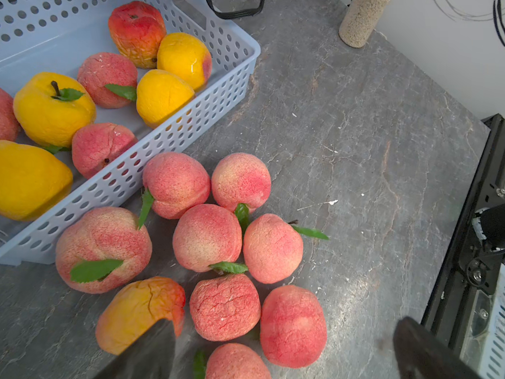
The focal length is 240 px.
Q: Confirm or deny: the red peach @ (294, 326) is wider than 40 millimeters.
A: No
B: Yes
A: B: Yes
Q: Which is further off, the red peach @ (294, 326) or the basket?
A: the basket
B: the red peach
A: A: the basket
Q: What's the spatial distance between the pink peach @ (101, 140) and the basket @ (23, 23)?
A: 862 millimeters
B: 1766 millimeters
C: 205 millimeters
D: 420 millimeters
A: C: 205 millimeters
